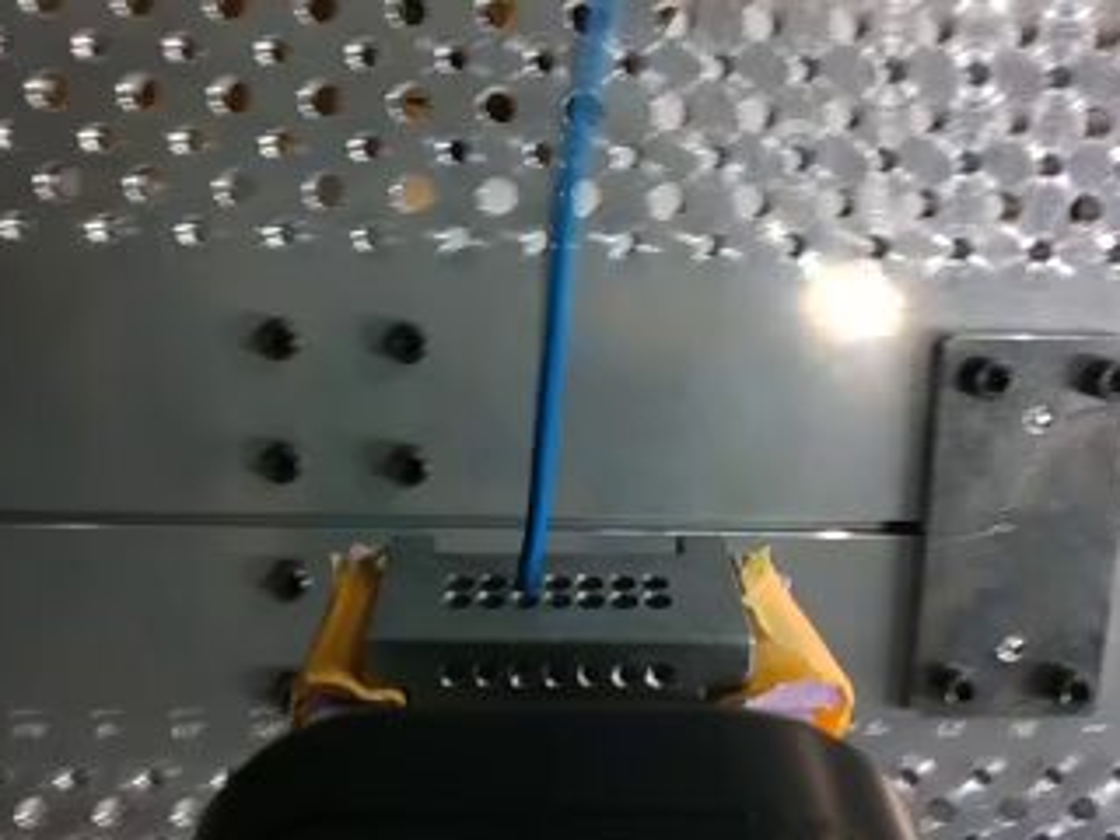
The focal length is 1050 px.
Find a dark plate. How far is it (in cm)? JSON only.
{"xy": [1027, 516], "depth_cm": 26.4}
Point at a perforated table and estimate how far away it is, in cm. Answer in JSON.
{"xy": [54, 400], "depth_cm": 25.1}
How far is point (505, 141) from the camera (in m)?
0.24
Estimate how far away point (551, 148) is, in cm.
24.4
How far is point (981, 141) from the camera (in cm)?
24.8
